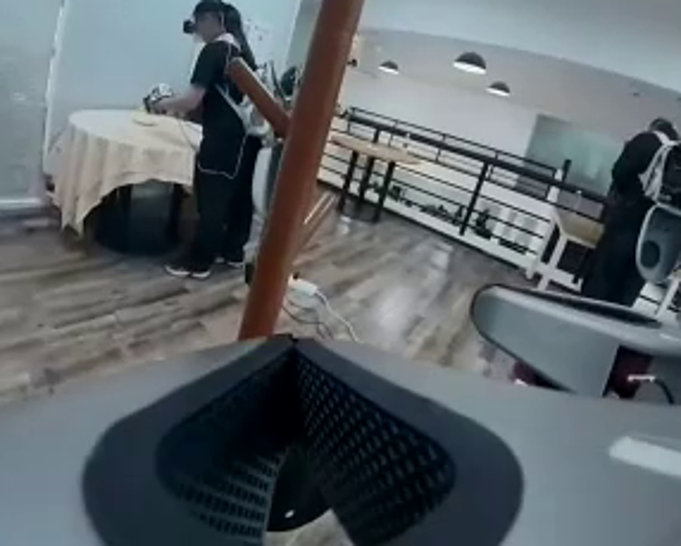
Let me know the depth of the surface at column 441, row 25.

3287 mm.

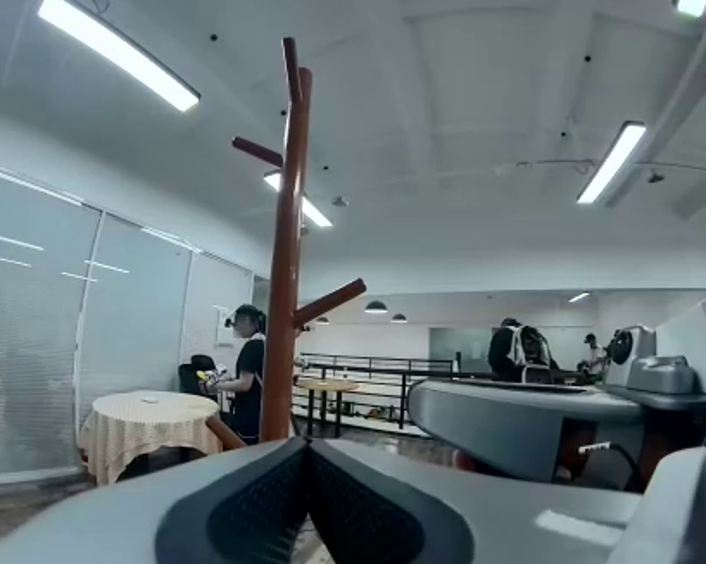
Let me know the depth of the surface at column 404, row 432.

3397 mm.

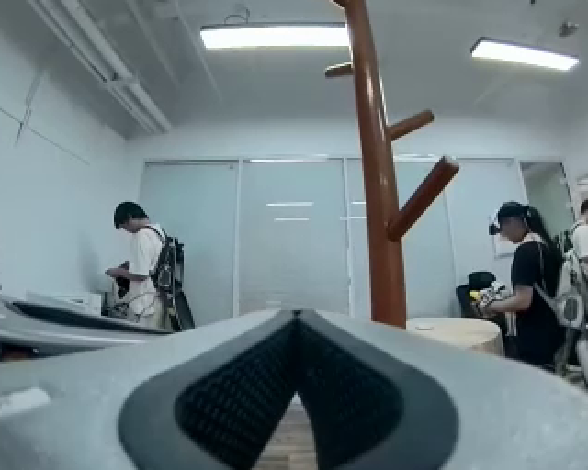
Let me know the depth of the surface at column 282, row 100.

2736 mm.

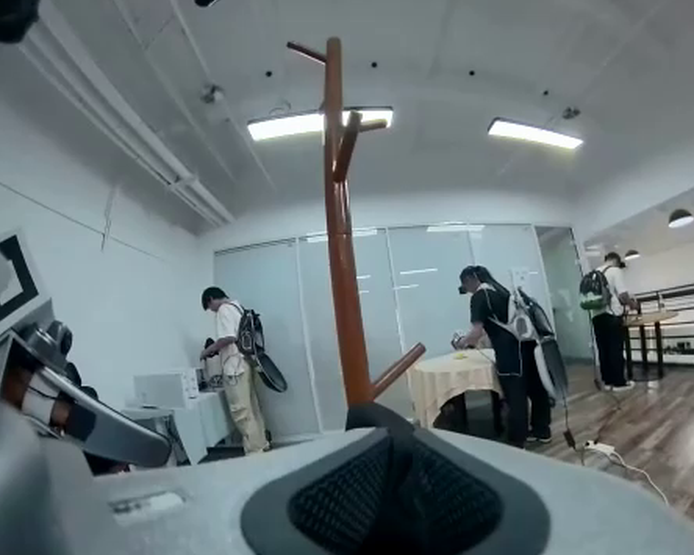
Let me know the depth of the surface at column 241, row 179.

3055 mm.

